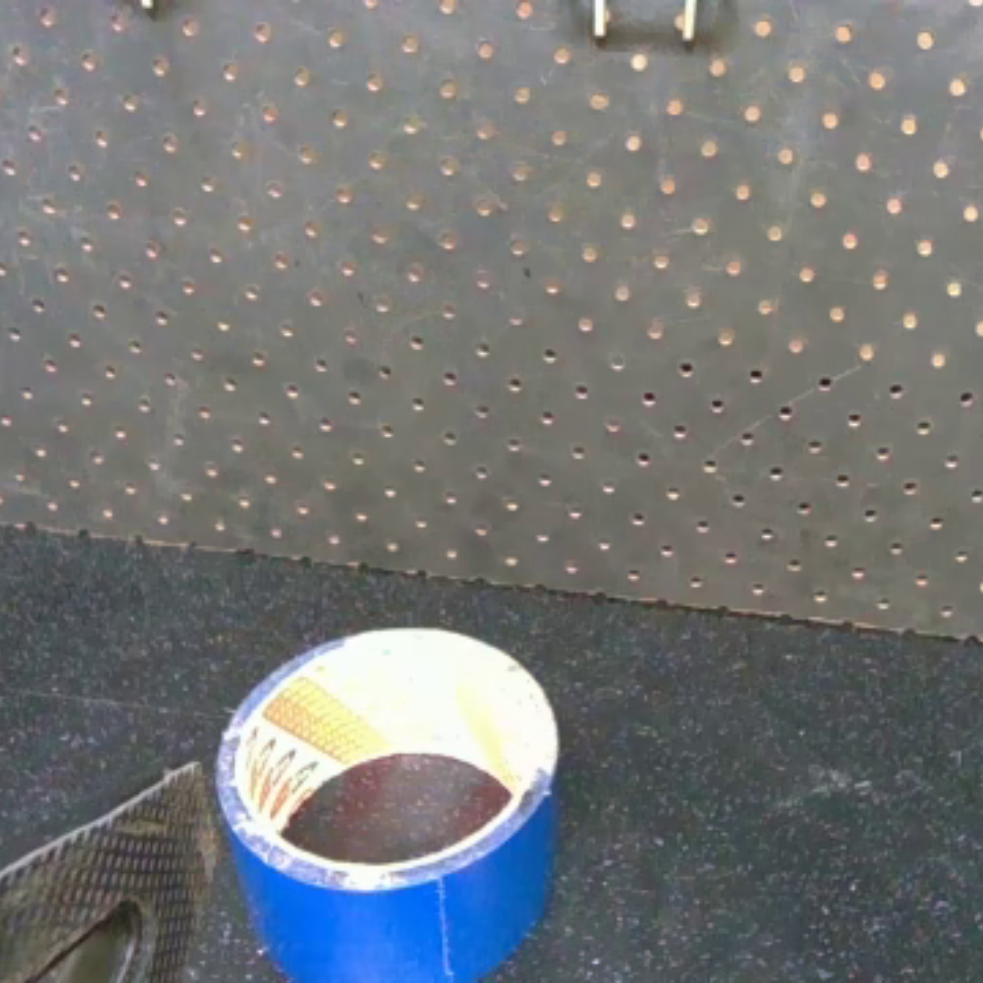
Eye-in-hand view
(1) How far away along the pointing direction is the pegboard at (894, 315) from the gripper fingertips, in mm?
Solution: 239 millimeters forward.
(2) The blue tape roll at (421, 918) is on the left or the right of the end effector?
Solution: The answer is left.
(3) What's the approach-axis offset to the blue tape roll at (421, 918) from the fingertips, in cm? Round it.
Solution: About 7 centimeters, forward only.
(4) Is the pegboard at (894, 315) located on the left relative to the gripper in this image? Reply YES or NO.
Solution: NO
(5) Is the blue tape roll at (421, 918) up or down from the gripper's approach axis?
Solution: Move down.
